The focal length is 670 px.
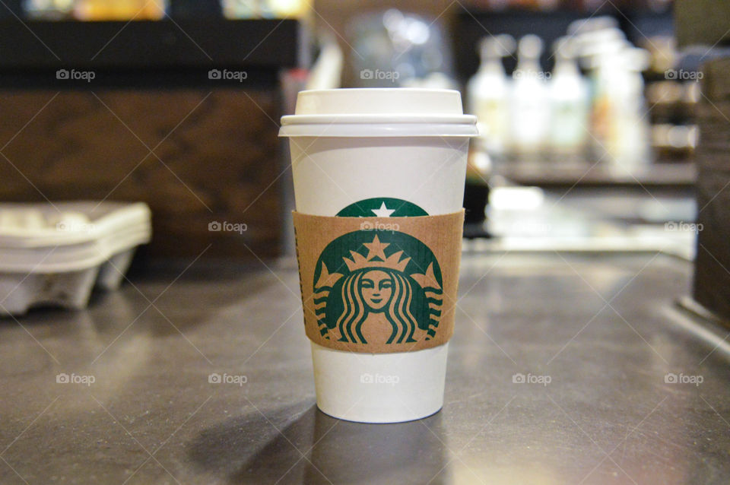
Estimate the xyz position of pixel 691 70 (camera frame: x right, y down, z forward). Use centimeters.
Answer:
(178, -94, 367)

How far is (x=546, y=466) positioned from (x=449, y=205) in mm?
297

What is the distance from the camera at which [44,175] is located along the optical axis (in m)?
1.71

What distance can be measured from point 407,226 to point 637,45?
12.2 feet

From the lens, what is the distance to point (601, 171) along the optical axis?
3307 millimetres

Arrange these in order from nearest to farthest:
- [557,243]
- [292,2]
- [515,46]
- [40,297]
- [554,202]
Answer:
[40,297]
[557,243]
[292,2]
[554,202]
[515,46]

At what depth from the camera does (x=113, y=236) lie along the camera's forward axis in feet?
4.54

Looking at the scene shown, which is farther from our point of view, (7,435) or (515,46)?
(515,46)

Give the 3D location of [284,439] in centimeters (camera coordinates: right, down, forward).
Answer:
(-8, 21, 71)

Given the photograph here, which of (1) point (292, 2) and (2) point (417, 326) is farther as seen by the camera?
(1) point (292, 2)

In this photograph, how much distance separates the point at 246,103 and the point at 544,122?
7.31 ft

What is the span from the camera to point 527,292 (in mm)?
1440

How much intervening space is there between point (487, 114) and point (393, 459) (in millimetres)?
3058

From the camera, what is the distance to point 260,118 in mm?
1690

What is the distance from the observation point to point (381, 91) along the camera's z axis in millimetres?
725

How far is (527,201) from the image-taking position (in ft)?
10.0

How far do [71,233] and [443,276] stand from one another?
2.46 feet

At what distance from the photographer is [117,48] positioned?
1614 millimetres

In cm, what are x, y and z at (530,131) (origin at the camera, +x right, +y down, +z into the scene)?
(86, -58, 352)

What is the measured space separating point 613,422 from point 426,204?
32 centimetres

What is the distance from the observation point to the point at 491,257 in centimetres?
178

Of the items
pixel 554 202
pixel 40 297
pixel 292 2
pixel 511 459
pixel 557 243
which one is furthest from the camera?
pixel 554 202

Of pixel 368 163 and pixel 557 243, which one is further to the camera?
pixel 557 243
